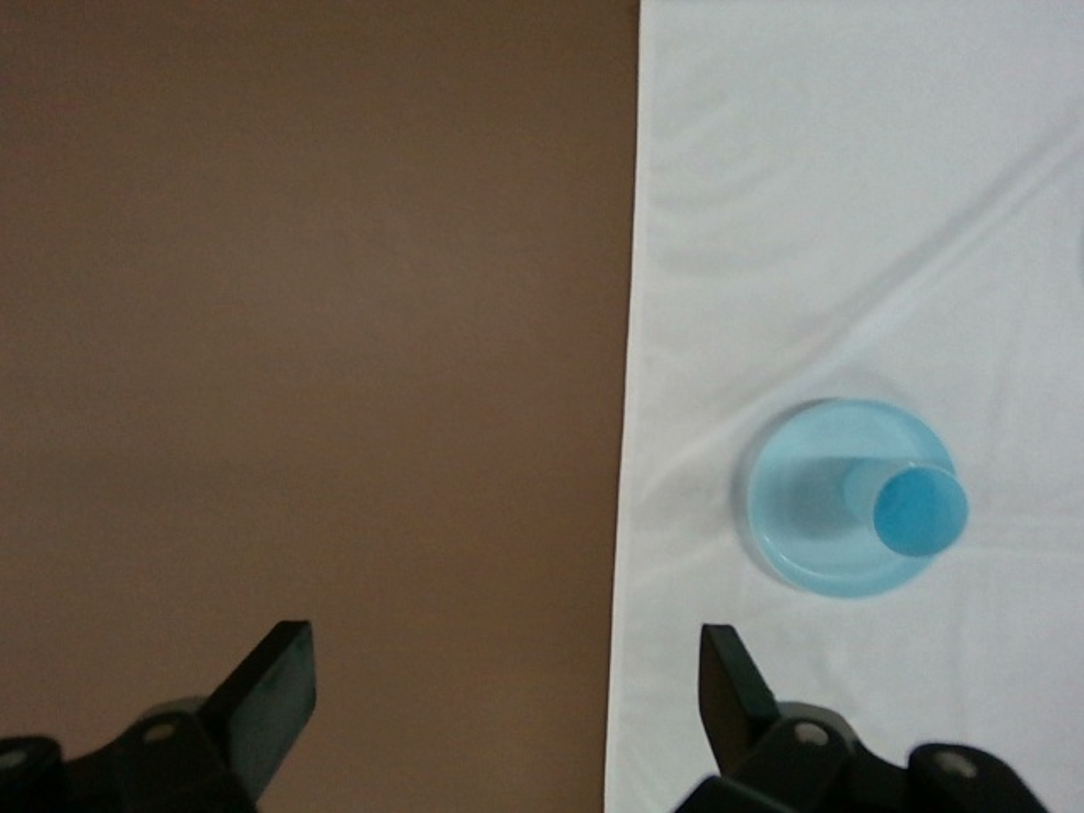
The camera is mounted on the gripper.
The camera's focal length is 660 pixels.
- What distance is the cup from the camera at, in centimeters? Reply in plain English.
- The camera is separated from the cup by 52 cm.
- How wide do my fingers need to spread to hold the cup, in centimeters? Reply in plain English.
- The width across the cup works out to 10 cm.
